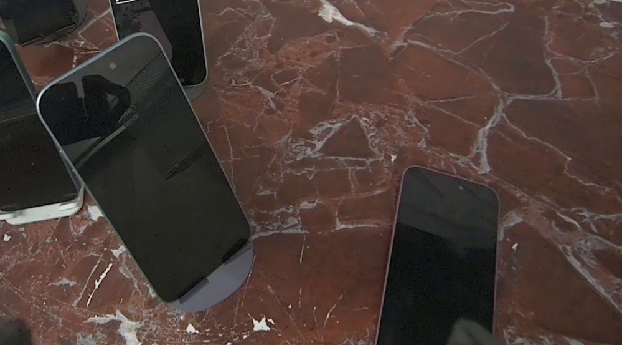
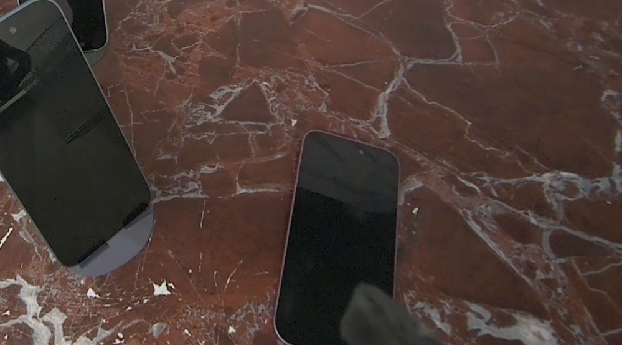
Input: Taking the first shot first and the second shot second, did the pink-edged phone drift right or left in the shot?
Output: left
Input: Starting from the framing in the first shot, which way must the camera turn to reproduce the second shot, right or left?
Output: right
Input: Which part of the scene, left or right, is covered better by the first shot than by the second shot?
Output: left
